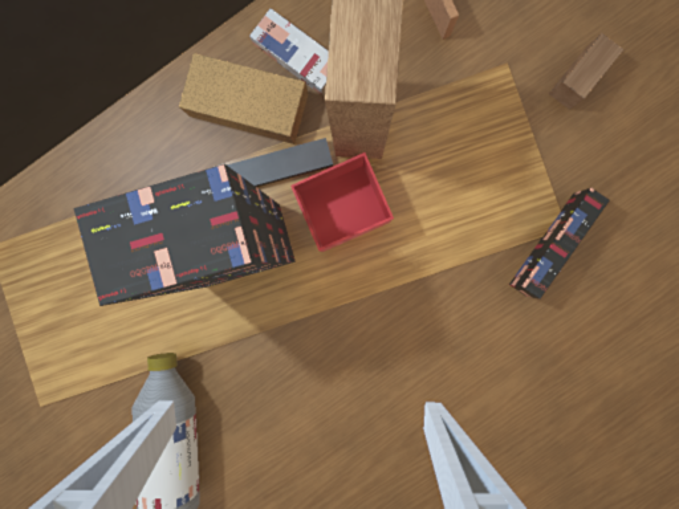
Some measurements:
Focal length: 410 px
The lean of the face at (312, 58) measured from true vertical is 90 deg.
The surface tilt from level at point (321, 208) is 0 deg.
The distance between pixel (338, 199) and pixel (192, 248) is 9.1 in.
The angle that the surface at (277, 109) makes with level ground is 0 deg.
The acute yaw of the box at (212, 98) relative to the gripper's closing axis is 15 deg.
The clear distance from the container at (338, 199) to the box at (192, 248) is 1.0 in.
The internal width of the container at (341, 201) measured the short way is 2.8 in.
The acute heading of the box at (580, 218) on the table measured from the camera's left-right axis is 55 deg.
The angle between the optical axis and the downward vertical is 2 deg.
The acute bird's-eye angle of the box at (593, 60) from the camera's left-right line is 51 deg.
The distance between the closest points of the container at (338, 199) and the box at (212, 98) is 2.1 in.
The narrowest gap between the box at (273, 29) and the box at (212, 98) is 0.3 in.
